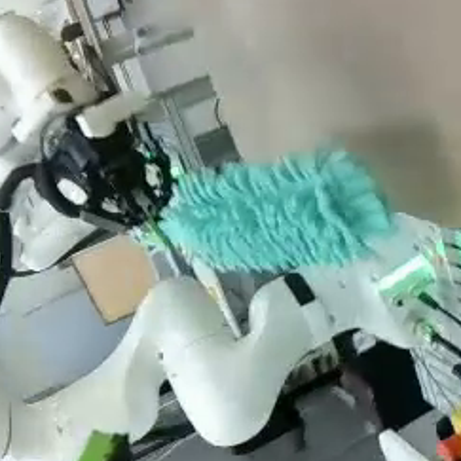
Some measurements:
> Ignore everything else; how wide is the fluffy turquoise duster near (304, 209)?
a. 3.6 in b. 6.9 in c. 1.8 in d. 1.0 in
a
